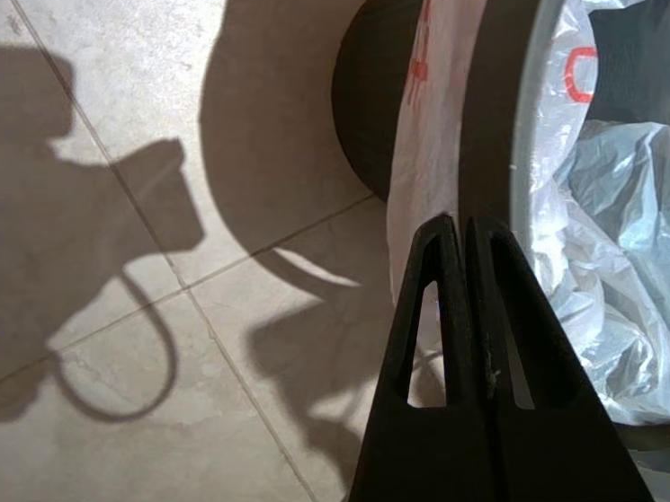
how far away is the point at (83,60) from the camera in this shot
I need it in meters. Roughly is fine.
Estimated at 0.39 meters.
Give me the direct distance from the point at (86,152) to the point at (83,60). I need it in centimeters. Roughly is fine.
The distance is about 6 centimeters.
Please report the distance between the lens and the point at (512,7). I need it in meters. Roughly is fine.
Looks like 0.13 meters.
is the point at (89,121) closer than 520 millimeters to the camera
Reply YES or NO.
YES
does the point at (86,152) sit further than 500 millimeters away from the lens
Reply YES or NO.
NO
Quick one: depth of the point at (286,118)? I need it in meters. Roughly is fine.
About 0.44 meters from the camera.
